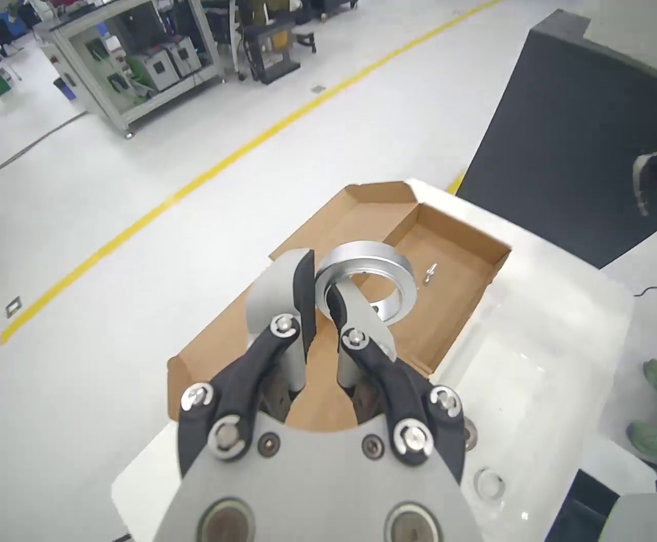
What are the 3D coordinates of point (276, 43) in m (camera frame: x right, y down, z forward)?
(-0.453, -2.374, 2.393)

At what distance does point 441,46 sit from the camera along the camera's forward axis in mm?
2658

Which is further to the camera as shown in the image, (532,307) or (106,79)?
(106,79)

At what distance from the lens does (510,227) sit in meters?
0.583

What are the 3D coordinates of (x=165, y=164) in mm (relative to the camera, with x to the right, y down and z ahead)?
(-1293, -920, 1983)

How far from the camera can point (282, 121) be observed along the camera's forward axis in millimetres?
2133

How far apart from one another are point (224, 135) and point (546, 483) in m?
2.641

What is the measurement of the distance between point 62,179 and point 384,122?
113.94 inches

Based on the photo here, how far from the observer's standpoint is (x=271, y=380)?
0.079m

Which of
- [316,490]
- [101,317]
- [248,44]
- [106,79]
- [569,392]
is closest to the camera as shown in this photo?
[316,490]

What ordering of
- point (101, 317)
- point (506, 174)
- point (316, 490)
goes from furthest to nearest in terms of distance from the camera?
point (101, 317)
point (506, 174)
point (316, 490)

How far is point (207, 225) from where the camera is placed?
163.1 cm

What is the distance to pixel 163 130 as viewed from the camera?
223.0 centimetres

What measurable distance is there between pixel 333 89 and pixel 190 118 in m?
1.421

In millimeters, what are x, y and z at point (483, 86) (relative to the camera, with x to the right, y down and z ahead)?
(1556, -1792, 2196)

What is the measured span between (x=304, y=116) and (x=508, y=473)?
2519 mm

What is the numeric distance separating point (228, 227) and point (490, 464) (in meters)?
1.641

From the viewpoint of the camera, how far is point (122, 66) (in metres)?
2.044

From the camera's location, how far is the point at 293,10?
7.831ft

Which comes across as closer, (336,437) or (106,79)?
(336,437)

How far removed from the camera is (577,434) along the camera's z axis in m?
0.377

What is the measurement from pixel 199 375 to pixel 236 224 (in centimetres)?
125.8

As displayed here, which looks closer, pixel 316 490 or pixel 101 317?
pixel 316 490
